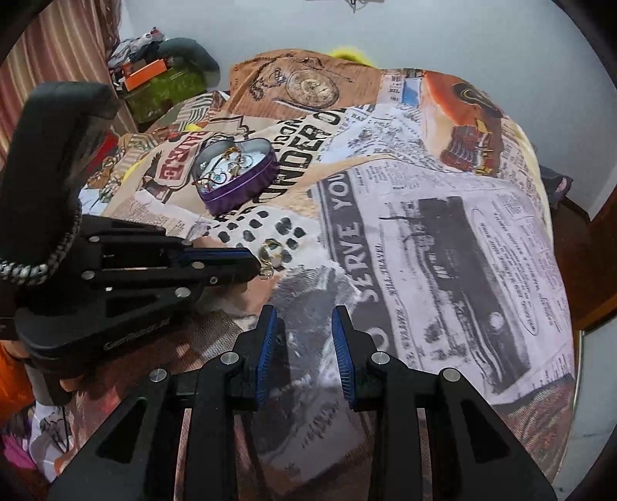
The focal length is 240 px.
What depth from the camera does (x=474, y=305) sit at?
0.14 metres

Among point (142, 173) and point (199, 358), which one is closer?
point (199, 358)

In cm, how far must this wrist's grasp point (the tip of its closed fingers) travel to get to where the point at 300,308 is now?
0.7

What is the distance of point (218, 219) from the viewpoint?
24.4 centimetres

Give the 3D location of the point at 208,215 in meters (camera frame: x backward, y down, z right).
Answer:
(-0.250, -0.045, -0.103)

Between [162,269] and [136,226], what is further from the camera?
[136,226]

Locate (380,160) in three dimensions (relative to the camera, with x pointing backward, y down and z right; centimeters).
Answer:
(-20.7, -9.1, 7.6)

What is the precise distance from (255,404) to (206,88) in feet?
6.50

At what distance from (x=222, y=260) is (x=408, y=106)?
406 millimetres

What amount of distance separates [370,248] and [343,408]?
104 mm

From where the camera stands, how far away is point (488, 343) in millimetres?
116

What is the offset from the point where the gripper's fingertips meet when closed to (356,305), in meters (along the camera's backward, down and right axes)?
(-0.004, -0.007, 0.031)

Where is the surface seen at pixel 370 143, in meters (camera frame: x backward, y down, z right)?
(-0.245, -0.128, 0.079)

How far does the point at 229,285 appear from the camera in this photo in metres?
0.14

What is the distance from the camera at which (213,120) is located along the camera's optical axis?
46.6 centimetres

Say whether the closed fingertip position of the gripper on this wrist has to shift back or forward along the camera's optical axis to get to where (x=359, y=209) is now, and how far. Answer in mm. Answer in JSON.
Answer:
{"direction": "forward", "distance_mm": 47}

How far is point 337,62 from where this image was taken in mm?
509

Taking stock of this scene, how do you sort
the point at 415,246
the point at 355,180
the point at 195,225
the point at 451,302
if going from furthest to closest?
the point at 195,225 → the point at 355,180 → the point at 415,246 → the point at 451,302

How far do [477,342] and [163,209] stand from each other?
347 mm

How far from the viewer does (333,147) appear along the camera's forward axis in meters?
0.27

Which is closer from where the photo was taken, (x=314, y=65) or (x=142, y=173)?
(x=142, y=173)

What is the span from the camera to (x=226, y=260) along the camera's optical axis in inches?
5.48

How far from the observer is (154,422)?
0.143 feet

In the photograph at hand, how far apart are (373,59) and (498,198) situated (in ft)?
4.01

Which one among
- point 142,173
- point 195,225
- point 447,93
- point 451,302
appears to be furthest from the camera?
point 447,93

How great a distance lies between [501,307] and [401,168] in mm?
153

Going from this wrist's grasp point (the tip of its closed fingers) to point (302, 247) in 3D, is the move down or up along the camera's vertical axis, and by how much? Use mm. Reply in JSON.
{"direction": "up", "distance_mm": 41}
